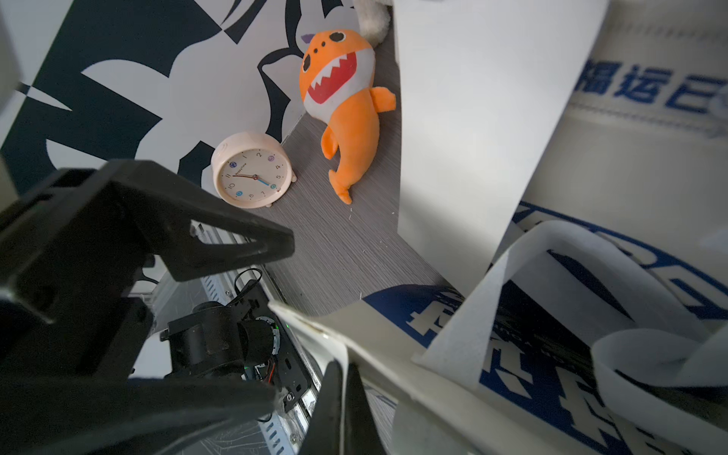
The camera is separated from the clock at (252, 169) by 0.41 meters.
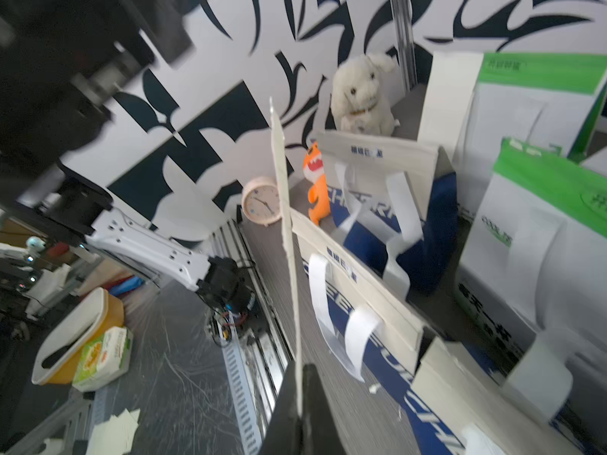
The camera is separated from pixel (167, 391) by 0.57 meters.
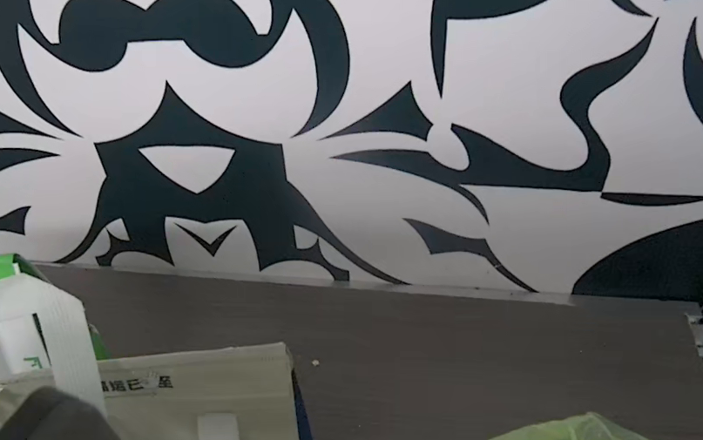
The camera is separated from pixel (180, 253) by 0.76 meters.
